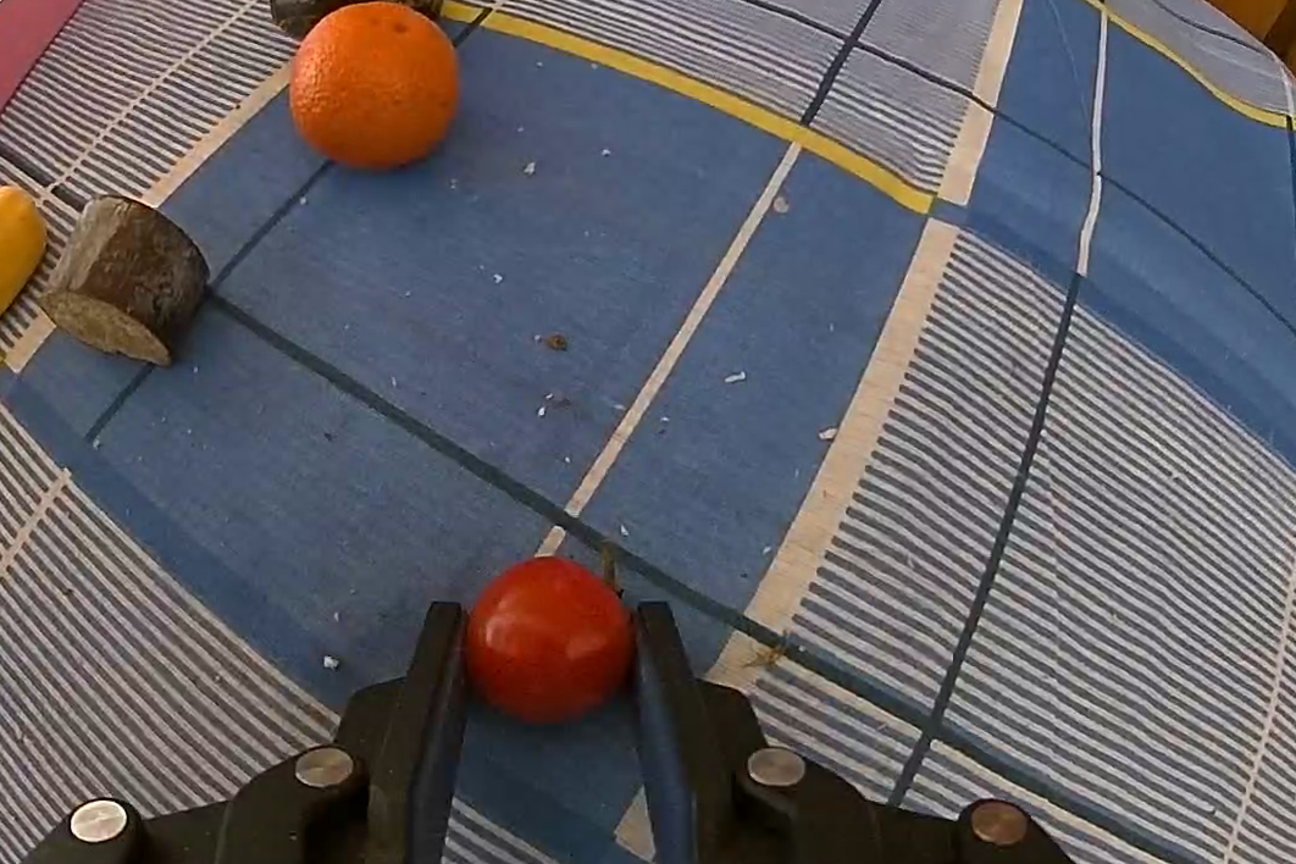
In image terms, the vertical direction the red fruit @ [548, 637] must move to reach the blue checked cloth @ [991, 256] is up.
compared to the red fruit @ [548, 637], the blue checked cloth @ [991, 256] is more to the right in this shot.
